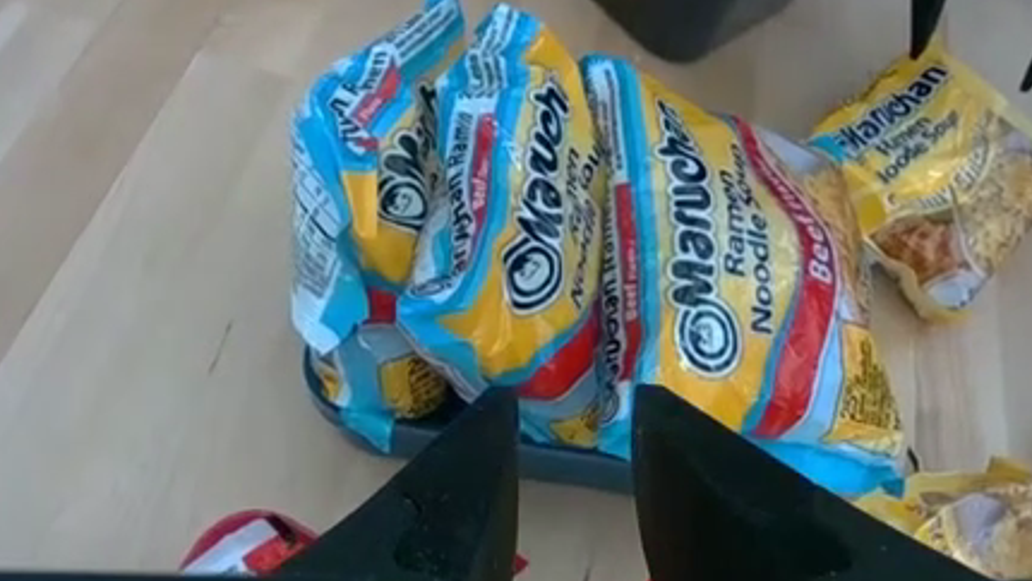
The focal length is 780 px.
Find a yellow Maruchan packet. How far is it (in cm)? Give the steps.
Location: (958, 174)
Endpoints: (870, 89), (1010, 251)
Span in pixels = sqrt((1010 - 870)^2 + (251 - 89)^2) = 214 px
True span ≈ 10.6 cm
Distance from the camera = focal length * true span / span in pixels = 780 * 10.6 / 214 = 38.6 cm
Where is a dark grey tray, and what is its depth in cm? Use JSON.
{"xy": [579, 466], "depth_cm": 27.4}
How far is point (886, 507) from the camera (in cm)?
29.8
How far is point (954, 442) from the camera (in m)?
0.355
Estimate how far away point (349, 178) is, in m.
0.212
